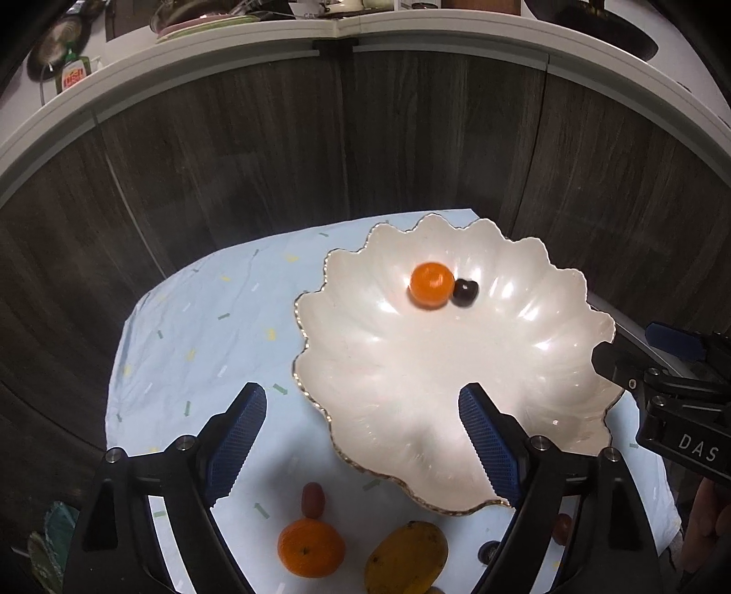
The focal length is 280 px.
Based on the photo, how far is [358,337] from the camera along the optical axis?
0.26m

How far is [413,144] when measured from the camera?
0.43 metres

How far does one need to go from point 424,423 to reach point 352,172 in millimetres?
550

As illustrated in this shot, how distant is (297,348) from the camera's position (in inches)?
10.50

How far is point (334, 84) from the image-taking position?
1.379 ft

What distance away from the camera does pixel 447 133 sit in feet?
1.23

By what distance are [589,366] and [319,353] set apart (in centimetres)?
24.0

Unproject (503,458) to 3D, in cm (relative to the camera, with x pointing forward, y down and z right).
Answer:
(6.8, 4.4, 4.2)

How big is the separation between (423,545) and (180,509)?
0.15m

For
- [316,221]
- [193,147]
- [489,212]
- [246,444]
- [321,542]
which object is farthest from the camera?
[316,221]

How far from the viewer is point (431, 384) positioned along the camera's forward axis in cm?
23.2

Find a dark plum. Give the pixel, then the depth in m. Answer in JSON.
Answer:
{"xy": [465, 293], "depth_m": 0.275}

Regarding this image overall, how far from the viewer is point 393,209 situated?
569 mm

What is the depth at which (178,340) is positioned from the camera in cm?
27.1

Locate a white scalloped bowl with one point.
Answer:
(452, 392)

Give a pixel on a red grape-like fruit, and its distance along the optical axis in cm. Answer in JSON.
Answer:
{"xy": [313, 499], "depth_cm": 16.8}

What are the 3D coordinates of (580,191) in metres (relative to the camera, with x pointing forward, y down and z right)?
(0.282, -0.170, 0.312)

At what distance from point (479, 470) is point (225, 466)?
0.593 ft

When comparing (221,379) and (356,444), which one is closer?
(356,444)

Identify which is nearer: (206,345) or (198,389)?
(198,389)

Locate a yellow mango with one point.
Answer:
(407, 558)
